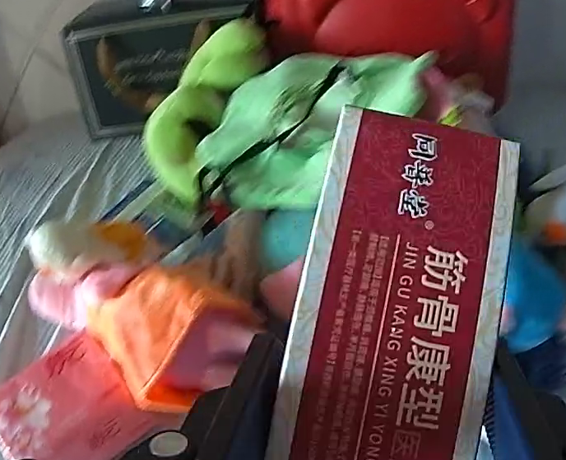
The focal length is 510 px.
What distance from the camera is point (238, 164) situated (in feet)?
1.321

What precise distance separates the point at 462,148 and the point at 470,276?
0.093 feet

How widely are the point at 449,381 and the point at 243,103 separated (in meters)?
0.414

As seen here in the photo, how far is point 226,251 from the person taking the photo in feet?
1.378

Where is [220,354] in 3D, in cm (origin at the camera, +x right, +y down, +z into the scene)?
(-4.3, 8.3, 33.3)

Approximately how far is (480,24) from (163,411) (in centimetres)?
50.1

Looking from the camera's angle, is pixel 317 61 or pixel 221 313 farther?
pixel 317 61

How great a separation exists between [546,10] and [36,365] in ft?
2.515

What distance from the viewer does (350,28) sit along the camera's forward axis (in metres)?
0.517

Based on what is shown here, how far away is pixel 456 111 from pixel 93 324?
0.306 metres

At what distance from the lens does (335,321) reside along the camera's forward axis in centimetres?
9.9

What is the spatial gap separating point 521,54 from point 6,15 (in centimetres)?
82.1

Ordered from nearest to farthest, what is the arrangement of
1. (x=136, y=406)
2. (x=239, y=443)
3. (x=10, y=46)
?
(x=239, y=443) < (x=136, y=406) < (x=10, y=46)

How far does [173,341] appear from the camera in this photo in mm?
318

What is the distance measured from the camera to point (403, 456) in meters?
0.090

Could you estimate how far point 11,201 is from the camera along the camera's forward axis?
620 mm

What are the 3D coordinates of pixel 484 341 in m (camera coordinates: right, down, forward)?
(0.040, 0.023, 0.095)

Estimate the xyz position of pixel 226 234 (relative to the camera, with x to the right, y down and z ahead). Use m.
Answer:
(-0.048, 0.004, 0.428)

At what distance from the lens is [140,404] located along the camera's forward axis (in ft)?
1.076

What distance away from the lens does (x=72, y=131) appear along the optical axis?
740 mm

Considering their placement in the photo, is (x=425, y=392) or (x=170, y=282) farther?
(x=170, y=282)

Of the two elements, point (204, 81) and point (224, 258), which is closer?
point (224, 258)

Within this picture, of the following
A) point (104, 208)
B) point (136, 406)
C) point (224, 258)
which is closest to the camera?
point (136, 406)
